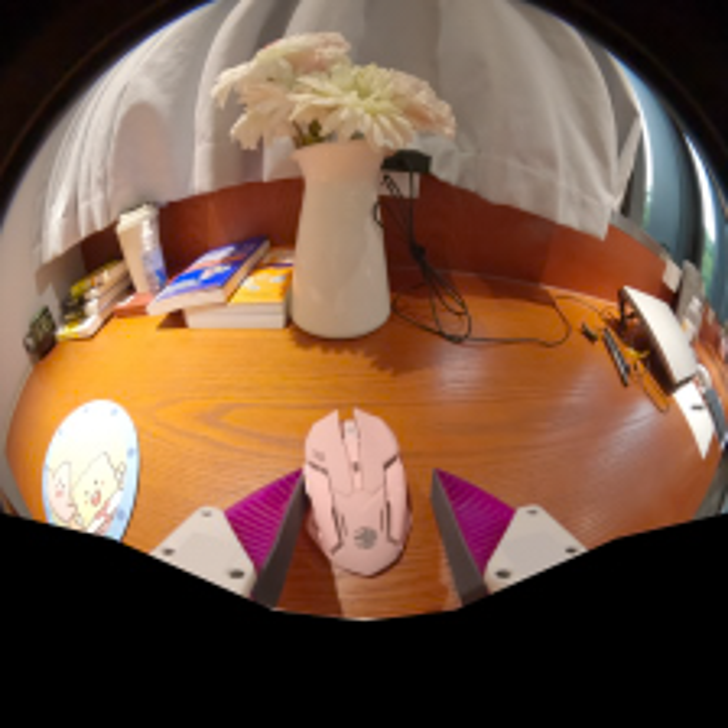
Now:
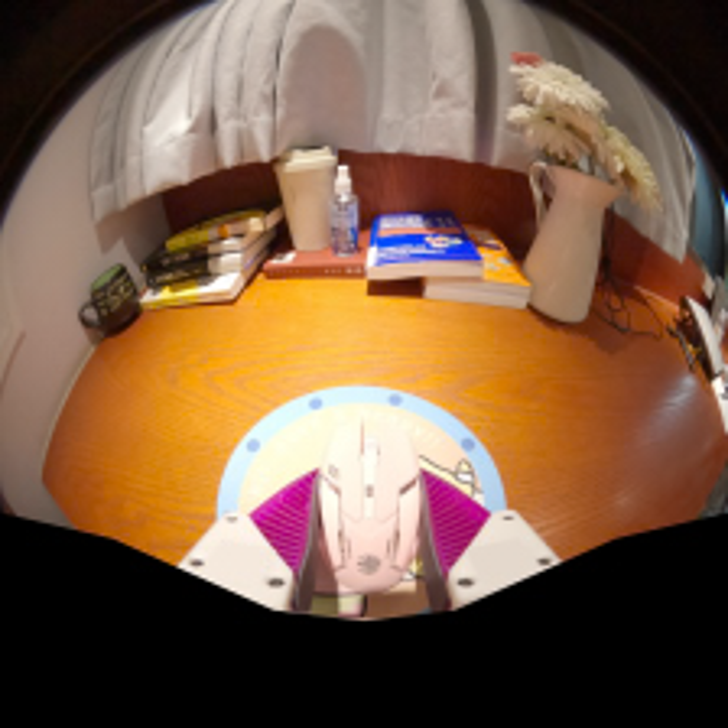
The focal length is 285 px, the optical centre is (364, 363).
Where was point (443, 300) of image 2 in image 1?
[202, 328]
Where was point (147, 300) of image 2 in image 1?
[58, 333]
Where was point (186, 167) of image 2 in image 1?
[61, 243]
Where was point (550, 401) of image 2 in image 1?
[230, 427]
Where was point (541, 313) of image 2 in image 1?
[301, 330]
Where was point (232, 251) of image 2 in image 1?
[95, 298]
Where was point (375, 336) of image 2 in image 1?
[137, 363]
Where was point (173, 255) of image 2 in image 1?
[72, 299]
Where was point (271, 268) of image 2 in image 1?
[117, 309]
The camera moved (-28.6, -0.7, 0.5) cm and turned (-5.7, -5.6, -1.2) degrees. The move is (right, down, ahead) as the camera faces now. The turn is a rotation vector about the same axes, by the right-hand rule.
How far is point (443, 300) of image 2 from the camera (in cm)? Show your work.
Match in image 1: (202, 328)
Lens distortion: too large to triangulate
Depth ≈ 35.4 cm
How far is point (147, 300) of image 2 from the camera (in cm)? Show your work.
Match in image 1: (58, 333)
Lens distortion: too large to triangulate
Depth ≈ 37.1 cm
